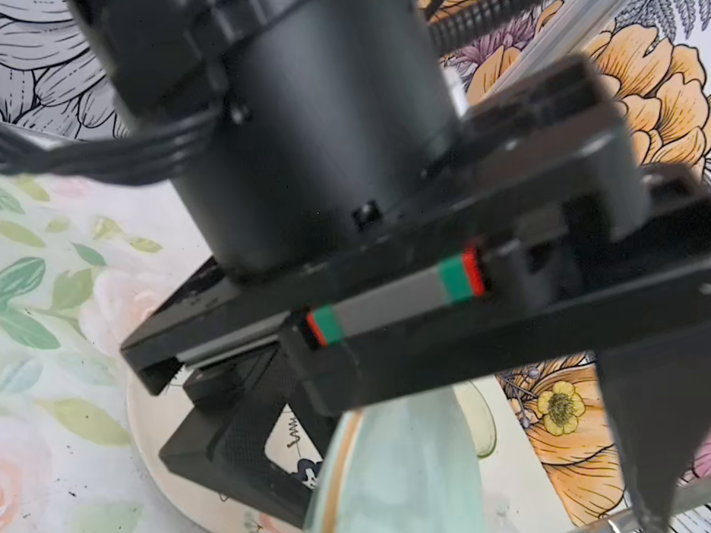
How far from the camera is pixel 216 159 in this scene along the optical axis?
3.52 inches

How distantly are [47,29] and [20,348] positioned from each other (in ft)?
0.918

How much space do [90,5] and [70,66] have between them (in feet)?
1.550

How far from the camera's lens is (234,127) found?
0.086 meters

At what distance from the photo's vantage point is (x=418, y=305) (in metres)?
0.086

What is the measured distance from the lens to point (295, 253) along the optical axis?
0.303ft

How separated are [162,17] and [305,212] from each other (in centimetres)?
3.4

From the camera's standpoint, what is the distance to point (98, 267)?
391 mm

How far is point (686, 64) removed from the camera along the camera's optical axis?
0.654 metres

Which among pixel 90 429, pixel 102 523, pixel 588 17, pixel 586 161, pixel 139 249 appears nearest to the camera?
pixel 586 161

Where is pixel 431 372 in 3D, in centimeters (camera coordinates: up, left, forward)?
(-1.8, -1.3, 9.0)

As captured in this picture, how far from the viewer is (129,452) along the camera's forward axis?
31.3 cm

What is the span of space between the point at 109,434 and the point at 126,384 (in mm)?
40

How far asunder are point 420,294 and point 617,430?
53 millimetres

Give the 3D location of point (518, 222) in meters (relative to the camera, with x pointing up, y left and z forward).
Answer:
(0.005, -0.023, 0.081)

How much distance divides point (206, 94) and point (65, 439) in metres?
0.293

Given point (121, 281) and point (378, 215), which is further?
point (121, 281)

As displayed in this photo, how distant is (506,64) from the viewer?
741 millimetres

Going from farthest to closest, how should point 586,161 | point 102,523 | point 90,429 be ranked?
point 90,429, point 102,523, point 586,161

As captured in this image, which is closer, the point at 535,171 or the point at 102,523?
the point at 535,171

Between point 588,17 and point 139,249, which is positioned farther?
point 588,17

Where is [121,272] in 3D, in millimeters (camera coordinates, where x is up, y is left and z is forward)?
(-5, 193, 404)

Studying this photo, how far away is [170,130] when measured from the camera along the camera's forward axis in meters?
0.085
